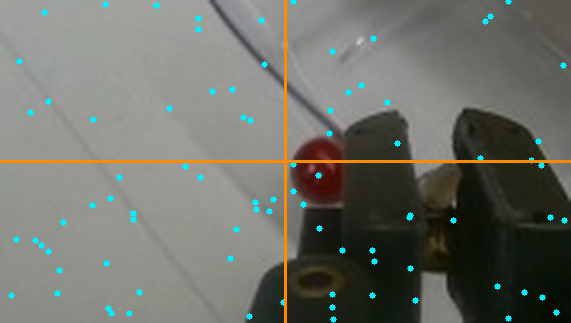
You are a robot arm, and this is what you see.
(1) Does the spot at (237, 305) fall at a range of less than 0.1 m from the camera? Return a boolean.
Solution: False
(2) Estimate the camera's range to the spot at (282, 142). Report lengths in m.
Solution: Maybe 0.212 m.
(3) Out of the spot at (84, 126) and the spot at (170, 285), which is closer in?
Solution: It looks like the spot at (170, 285) is nearer.
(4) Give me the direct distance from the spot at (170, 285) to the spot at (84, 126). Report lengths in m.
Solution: My estimate is 0.064 m.
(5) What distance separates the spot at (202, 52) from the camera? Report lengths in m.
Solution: Its depth is about 0.234 m.
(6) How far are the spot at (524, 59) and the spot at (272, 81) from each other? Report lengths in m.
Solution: That's roughly 0.080 m.
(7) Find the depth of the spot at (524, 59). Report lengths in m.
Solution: The depth is 0.209 m.
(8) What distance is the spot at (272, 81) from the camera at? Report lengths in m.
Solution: The camera is 0.223 m from the spot at (272, 81).
